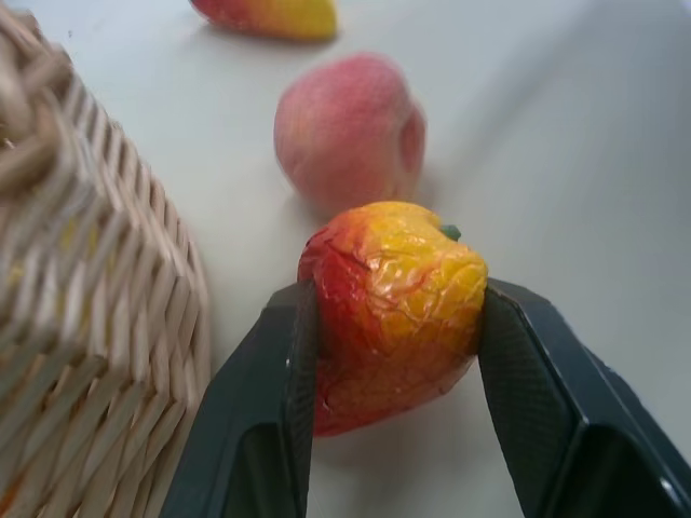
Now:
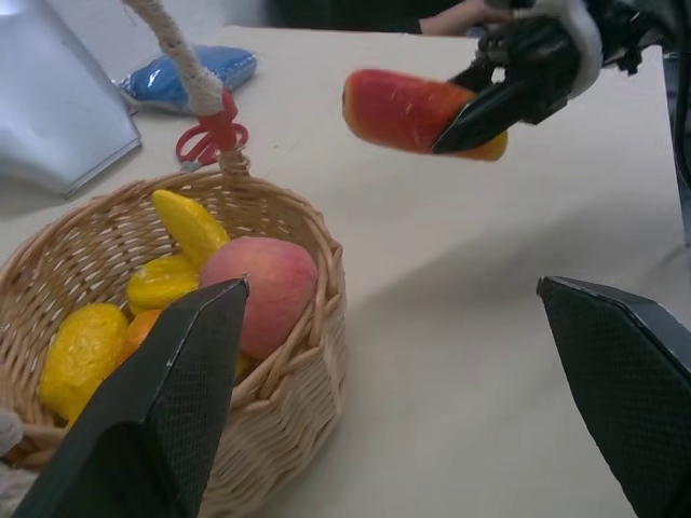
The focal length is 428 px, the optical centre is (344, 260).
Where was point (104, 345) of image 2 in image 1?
out of view
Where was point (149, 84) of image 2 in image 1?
out of view
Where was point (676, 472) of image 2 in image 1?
on the gripper
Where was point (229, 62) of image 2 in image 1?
out of view
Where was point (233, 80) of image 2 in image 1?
out of view
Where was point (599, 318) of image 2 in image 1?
on the gripper
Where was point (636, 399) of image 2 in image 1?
on the gripper
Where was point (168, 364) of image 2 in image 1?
on the gripper
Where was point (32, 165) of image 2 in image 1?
out of view
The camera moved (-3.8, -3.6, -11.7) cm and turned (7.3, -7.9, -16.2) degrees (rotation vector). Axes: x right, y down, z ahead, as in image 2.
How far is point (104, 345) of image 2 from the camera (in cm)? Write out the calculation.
Same point in image 1: out of view, so can't triangulate
Estimated depth ~ 25.1 cm
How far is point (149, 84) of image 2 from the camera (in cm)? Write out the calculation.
Same point in image 1: out of view, so can't triangulate
Estimated depth ~ 56.5 cm
